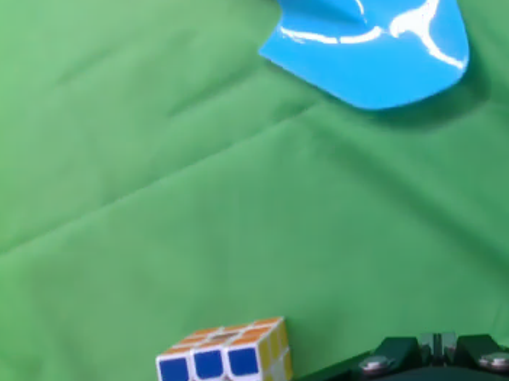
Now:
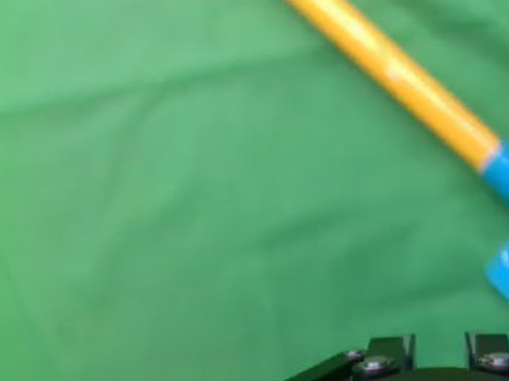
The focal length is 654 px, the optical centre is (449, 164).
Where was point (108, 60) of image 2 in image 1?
out of view
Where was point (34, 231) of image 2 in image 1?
out of view
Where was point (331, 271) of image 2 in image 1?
[123, 90]
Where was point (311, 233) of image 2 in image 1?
[95, 61]
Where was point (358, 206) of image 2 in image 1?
[133, 26]
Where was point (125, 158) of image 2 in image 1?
out of view
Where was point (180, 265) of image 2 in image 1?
out of view
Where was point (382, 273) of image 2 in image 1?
[170, 80]
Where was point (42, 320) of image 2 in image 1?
out of view
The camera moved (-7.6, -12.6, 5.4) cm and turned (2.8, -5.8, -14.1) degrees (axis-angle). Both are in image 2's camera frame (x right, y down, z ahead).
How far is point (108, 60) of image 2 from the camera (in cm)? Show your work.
Match in image 1: out of view, so can't triangulate
Depth ≈ 38.2 cm
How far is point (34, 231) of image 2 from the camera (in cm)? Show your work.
Match in image 1: out of view, so can't triangulate
Depth ≈ 37.9 cm
